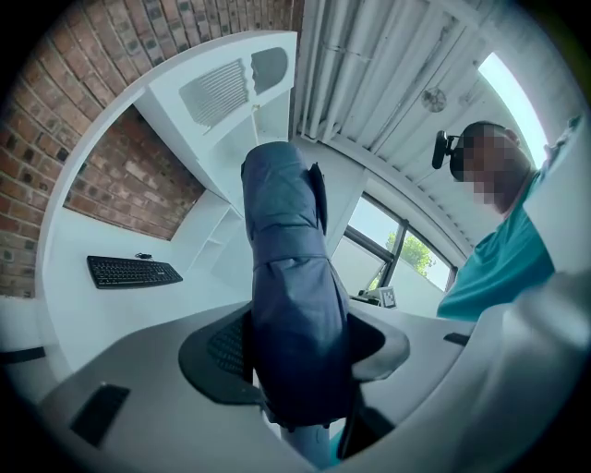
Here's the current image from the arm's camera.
Looking through the camera, the spot at pixel (376, 174) is about 1637 mm away.
Along the camera's viewing axis, the umbrella located at (291, 305) is 79 mm out.
Between the spot at pixel (225, 275) and the spot at pixel (324, 328), the one more in the foreground is the spot at pixel (324, 328).
Relative to the camera, the spot at pixel (191, 278) sits at a depth of 688 mm.
Checking the spot at pixel (171, 248) against the spot at pixel (404, 239), the one with less depth is the spot at pixel (171, 248).
The spot at pixel (313, 357) sits 69 mm from the camera.
